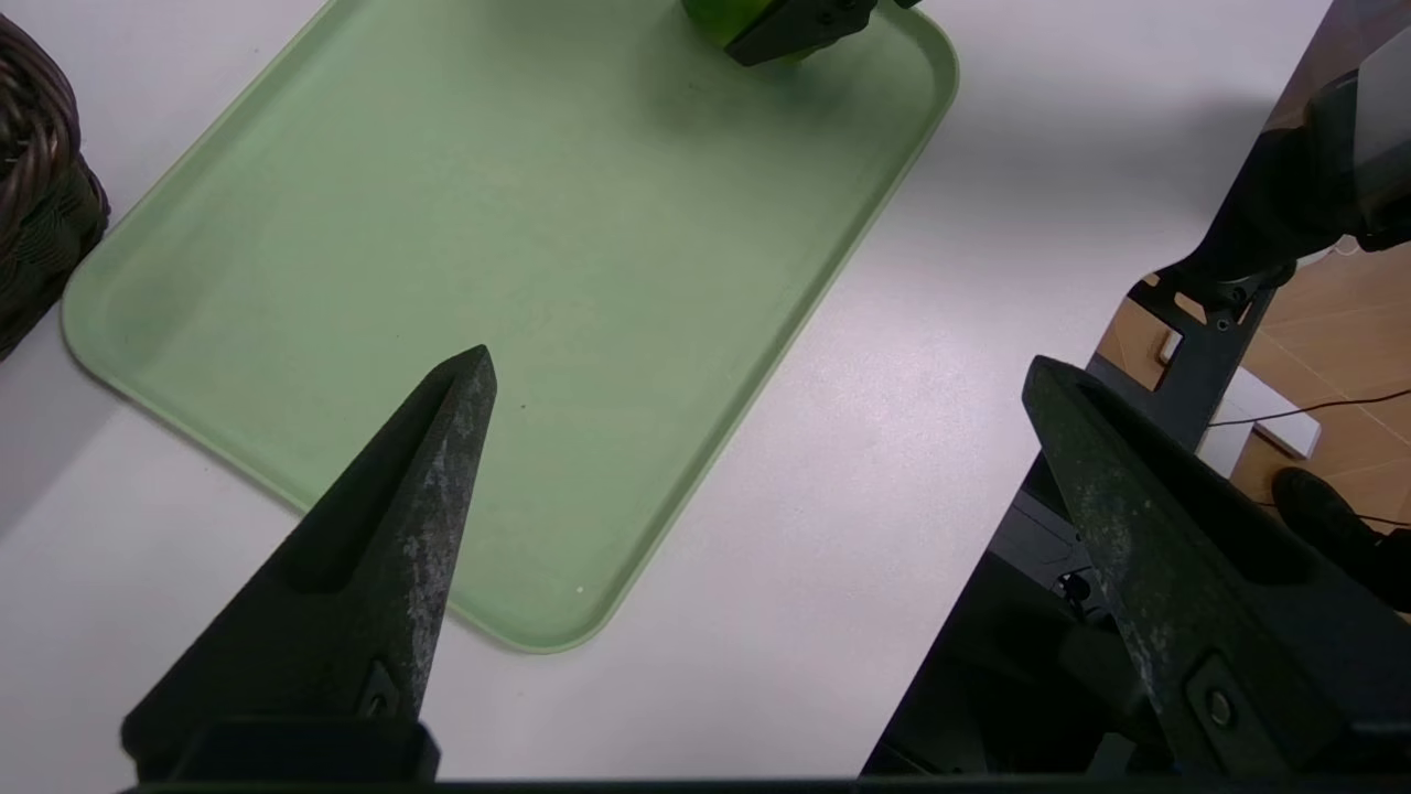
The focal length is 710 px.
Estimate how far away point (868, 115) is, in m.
0.38
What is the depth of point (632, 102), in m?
0.36
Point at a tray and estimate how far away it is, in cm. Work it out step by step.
Location: (507, 174)
Edge pixels: (287, 49), (769, 369)
Apparent span = sqrt((769 - 287)^2 + (369 - 49)^2) = 579 px
Real span: about 27.3 cm
Distance from the camera = focal length * real span / apparent span = 710 * 27.3 / 579 = 33.5 cm
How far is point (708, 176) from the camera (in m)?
0.36
